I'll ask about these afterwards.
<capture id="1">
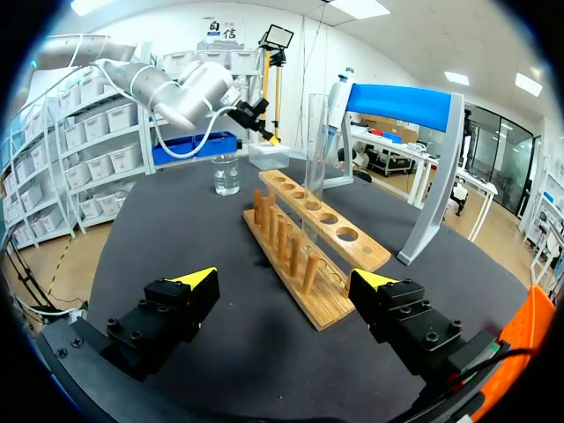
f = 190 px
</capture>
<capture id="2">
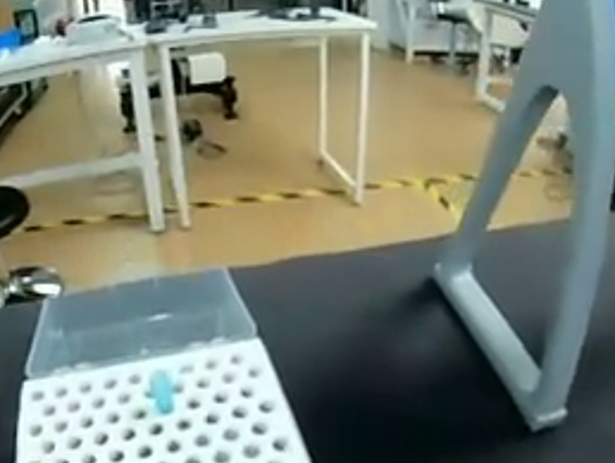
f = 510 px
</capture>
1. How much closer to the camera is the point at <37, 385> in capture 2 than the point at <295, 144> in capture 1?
246.6 cm
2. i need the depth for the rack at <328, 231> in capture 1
17.4 cm
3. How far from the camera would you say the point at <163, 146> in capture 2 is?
263.1 cm
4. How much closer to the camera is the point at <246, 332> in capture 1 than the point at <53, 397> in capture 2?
6.0 cm
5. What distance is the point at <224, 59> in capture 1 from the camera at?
130.8 cm
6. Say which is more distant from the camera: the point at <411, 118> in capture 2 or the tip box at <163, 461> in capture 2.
The point at <411, 118> in capture 2
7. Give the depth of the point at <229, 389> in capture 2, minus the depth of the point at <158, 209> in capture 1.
-12.7 cm
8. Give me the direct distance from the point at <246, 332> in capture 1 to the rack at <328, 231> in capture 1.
13.5 cm
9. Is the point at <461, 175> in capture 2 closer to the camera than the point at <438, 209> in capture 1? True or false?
False
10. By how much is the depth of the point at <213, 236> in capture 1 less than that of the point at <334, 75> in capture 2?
354.7 cm
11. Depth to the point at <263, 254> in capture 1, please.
26.2 cm
